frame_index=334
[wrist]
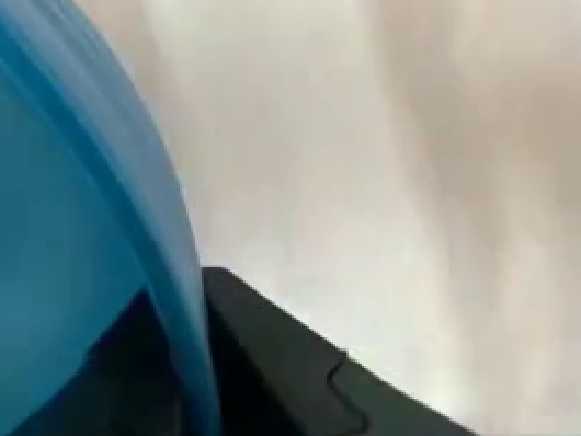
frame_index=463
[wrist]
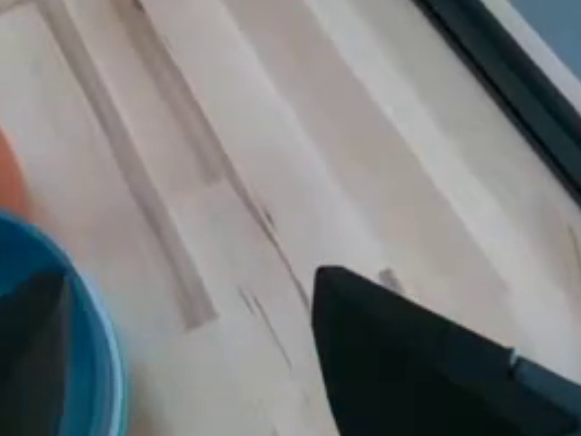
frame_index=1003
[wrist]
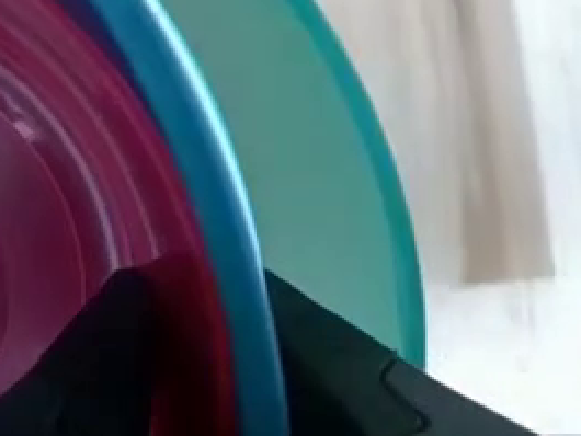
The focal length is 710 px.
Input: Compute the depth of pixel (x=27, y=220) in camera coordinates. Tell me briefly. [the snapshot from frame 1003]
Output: 11.9 cm from the camera.
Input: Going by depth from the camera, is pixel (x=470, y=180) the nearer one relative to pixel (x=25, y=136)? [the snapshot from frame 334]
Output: no
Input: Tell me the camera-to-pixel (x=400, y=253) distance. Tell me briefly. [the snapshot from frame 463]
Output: About 38.3 cm from the camera.
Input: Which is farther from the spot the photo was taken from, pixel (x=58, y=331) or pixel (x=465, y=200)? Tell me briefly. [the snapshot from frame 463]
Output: That would be pixel (x=465, y=200).
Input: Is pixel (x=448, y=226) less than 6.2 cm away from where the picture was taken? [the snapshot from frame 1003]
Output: no
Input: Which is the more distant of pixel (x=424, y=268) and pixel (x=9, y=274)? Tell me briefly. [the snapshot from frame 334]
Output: Pixel (x=424, y=268) is the more distant one.
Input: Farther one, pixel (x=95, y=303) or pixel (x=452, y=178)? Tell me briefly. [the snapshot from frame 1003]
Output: pixel (x=452, y=178)
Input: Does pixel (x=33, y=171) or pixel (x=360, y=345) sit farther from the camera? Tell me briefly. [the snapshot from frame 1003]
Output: Pixel (x=33, y=171) is further.
